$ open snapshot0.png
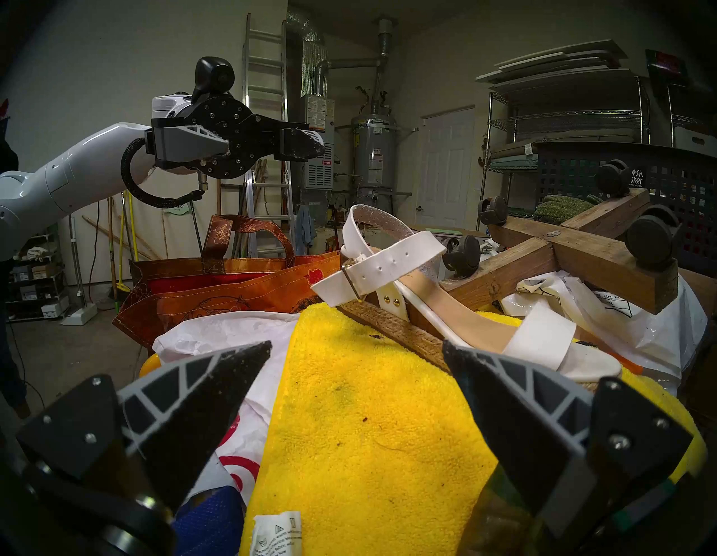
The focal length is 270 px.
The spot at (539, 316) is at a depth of 17.3 cm.
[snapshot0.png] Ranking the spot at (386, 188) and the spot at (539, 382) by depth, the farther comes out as the spot at (386, 188).
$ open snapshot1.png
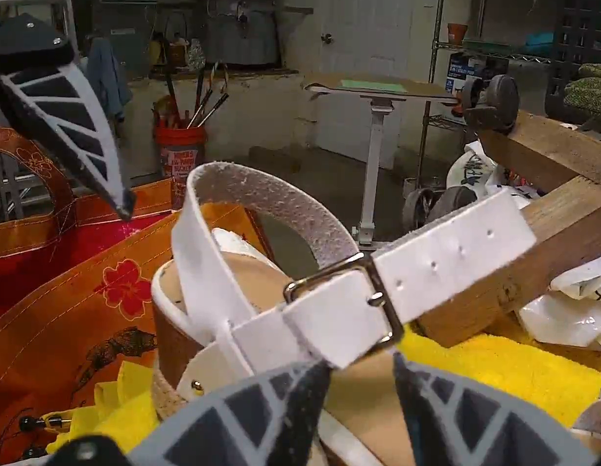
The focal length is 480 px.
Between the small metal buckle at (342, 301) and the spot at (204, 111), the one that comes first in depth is the small metal buckle at (342, 301).
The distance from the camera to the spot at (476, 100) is 37.4 cm.
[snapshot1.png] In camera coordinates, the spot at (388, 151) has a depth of 295.4 cm.
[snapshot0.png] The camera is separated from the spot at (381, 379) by 17.9 cm.
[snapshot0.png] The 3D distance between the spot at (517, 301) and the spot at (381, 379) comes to 23.0 cm.
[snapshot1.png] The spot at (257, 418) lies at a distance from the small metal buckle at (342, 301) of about 5.7 cm.
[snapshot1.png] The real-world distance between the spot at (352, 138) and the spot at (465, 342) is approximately 305.0 cm.
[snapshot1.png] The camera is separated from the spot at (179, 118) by 282.3 cm.
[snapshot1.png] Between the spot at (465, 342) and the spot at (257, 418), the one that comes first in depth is the spot at (257, 418).
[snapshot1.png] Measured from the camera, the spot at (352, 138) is 323.3 cm away.
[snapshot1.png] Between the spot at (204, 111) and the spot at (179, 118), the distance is 20.1 cm.
